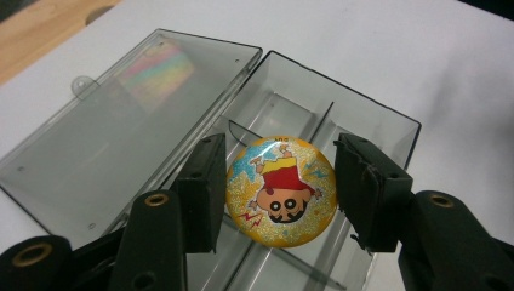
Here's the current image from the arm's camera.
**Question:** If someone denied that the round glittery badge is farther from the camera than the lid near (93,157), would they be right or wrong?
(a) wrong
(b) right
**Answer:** b

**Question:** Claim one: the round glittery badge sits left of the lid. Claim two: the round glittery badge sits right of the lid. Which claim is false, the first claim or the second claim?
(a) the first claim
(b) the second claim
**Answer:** a

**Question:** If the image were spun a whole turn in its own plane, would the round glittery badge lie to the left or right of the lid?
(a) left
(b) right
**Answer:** b

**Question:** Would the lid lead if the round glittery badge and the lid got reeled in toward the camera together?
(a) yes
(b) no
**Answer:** b

